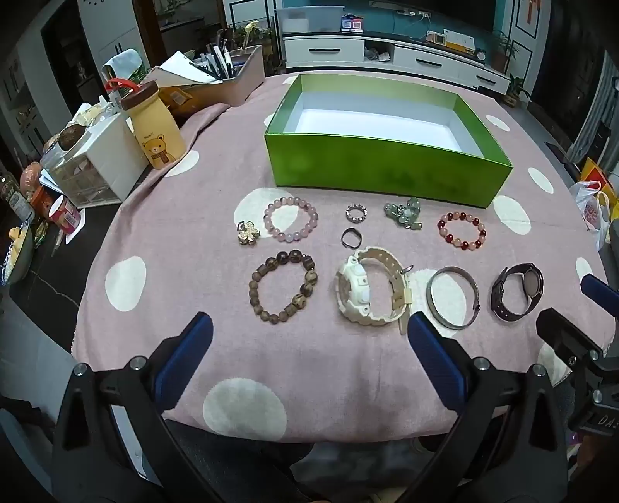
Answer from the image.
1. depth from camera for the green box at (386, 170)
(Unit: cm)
23.1
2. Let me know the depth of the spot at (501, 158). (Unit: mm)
201
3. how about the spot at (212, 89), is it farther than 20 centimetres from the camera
yes
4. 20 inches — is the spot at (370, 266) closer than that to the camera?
yes
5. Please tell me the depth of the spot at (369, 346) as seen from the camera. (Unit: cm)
17.8
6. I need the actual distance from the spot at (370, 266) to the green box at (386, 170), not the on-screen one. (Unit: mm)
102
